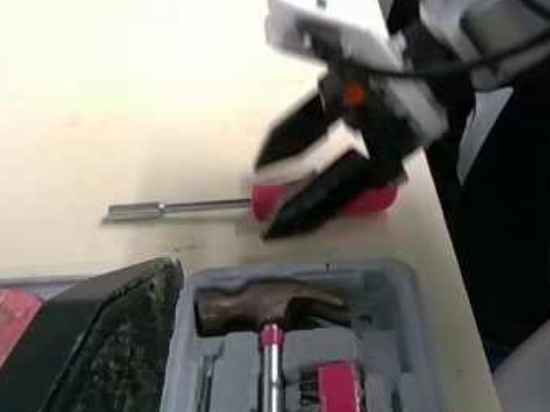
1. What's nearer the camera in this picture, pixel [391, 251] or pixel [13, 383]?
pixel [13, 383]
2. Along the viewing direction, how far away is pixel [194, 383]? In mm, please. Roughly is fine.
283 mm
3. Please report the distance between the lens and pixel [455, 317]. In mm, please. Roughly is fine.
316 mm
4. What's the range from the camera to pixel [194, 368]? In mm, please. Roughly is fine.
289 mm
